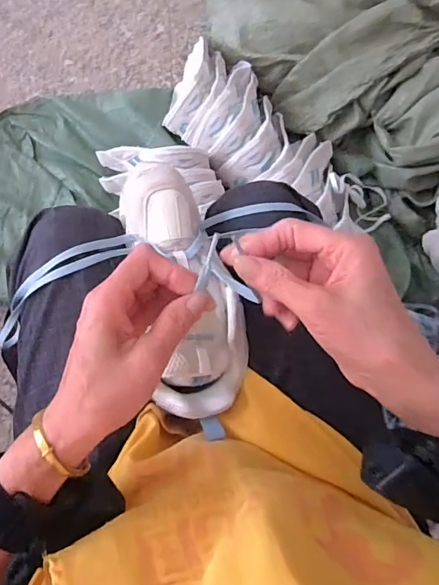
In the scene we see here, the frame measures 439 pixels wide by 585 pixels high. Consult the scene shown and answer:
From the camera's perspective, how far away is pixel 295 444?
1.367 ft

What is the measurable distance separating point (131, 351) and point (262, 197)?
0.266 meters

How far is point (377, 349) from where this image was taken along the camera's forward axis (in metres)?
0.292

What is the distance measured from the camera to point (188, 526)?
1.012 ft

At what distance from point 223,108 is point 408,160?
36.3 centimetres

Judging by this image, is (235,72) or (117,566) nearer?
(117,566)

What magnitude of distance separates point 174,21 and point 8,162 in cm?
51.8

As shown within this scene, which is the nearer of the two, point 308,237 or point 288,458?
point 308,237

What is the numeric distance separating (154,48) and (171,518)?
980 millimetres

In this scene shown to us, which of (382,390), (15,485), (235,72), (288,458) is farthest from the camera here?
(235,72)

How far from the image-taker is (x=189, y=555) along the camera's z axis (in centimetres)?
29.1

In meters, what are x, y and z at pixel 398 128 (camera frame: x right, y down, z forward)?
(0.331, -0.323, 0.920)

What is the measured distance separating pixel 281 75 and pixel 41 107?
1.671ft

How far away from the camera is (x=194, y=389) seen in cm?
44.3

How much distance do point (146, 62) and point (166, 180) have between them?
0.688 metres

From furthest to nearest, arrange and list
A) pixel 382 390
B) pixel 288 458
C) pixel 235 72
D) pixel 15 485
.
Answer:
pixel 235 72 > pixel 288 458 > pixel 382 390 > pixel 15 485

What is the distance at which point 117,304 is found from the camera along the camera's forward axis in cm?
28.3

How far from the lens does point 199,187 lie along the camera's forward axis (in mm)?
814

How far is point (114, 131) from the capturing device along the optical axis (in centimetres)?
91.0

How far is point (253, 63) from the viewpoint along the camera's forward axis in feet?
2.908

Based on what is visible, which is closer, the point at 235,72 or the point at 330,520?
the point at 330,520

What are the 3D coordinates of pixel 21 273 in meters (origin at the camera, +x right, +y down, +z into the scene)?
(-0.206, -0.021, 0.440)

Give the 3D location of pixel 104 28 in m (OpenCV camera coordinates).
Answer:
(-0.269, -0.621, 0.968)
